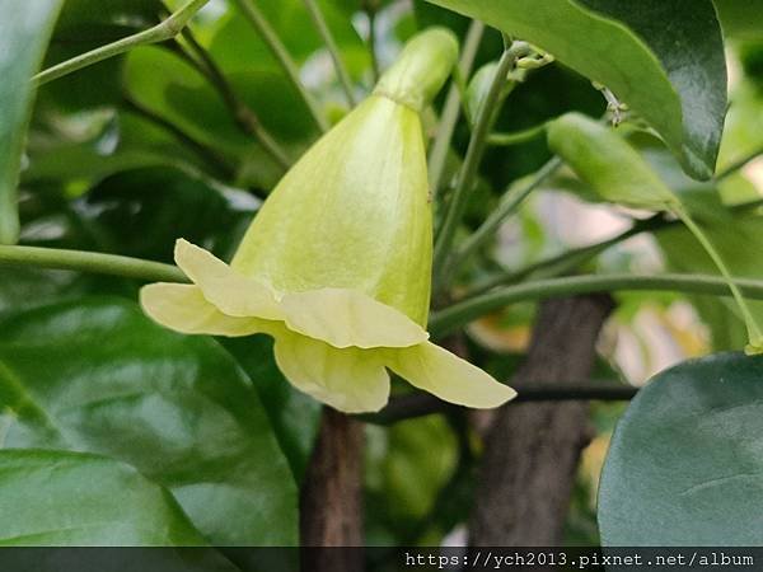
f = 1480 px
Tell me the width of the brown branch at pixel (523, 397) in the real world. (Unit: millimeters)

It's about 4 millimeters across.

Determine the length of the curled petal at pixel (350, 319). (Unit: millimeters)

That's around 22 millimeters.

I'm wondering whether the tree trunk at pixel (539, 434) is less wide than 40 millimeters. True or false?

True.

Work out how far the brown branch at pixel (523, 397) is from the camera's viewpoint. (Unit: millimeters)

Looks like 306 millimeters.

